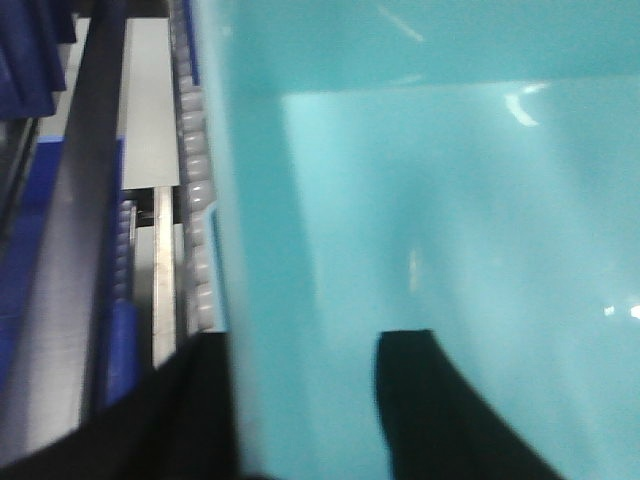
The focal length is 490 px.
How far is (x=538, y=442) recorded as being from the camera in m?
0.199

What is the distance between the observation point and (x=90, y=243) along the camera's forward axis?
0.343 meters

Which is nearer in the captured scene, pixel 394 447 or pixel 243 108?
pixel 394 447

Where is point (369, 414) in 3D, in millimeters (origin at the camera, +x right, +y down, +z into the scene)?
(29, 92, 231)

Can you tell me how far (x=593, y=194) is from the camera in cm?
22.5

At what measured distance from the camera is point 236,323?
0.169 m

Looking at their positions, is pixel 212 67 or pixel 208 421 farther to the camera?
pixel 212 67

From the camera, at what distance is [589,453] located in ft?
0.642

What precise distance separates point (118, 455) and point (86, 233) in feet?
1.004

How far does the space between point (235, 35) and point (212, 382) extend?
0.664 ft

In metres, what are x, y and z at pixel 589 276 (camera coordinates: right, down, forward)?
(0.122, 0.025, 0.215)

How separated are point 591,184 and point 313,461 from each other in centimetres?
18.4

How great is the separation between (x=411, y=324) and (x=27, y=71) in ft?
1.368

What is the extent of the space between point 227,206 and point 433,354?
77 mm

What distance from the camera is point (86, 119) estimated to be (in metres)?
0.444

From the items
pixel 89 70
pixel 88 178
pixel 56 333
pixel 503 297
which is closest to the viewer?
pixel 503 297

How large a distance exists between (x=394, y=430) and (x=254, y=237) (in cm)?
17.5

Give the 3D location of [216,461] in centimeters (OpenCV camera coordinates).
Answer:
(-1.5, 3.9, 8.0)

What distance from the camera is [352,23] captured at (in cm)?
23.9

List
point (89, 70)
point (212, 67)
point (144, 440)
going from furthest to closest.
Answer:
point (89, 70) → point (212, 67) → point (144, 440)

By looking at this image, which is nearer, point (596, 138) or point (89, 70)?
point (596, 138)

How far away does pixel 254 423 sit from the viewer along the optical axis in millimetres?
93

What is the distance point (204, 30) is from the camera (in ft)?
0.529
